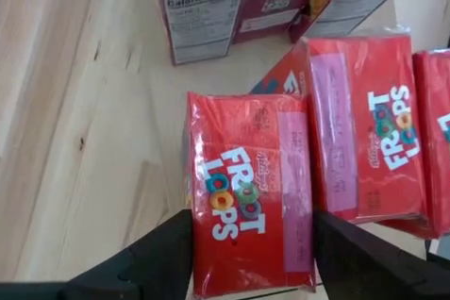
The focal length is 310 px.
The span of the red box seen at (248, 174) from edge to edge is 1.5 inches.
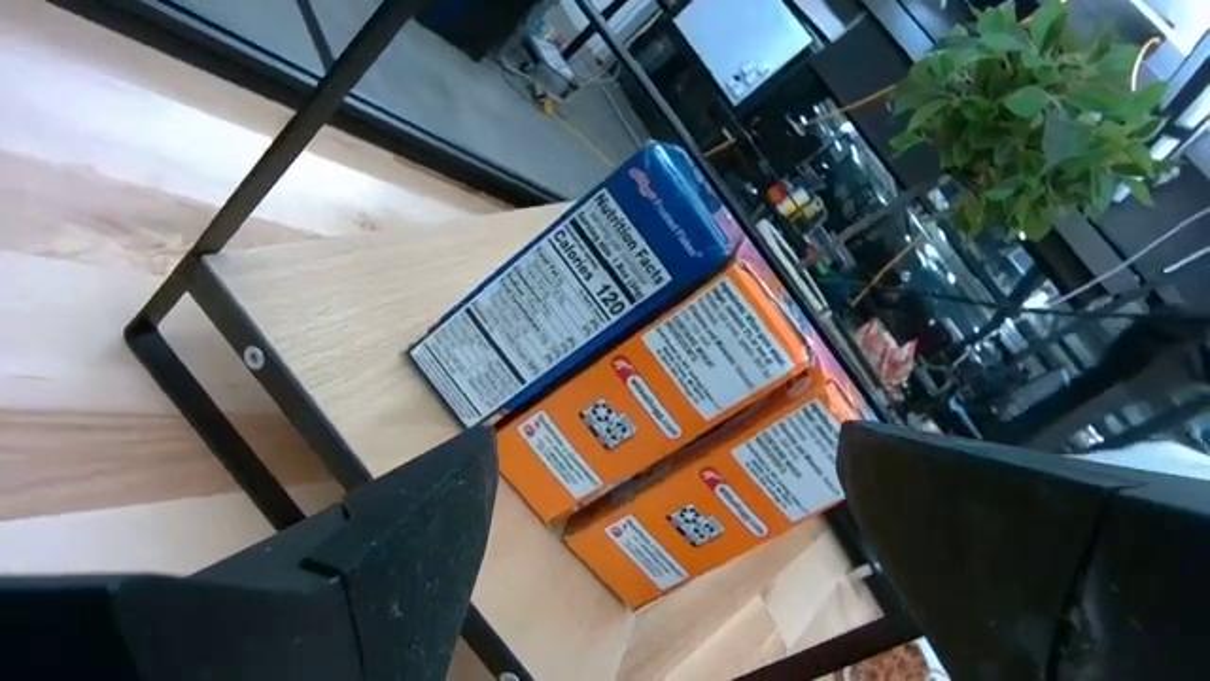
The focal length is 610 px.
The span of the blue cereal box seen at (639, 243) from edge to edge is 1.6 inches.
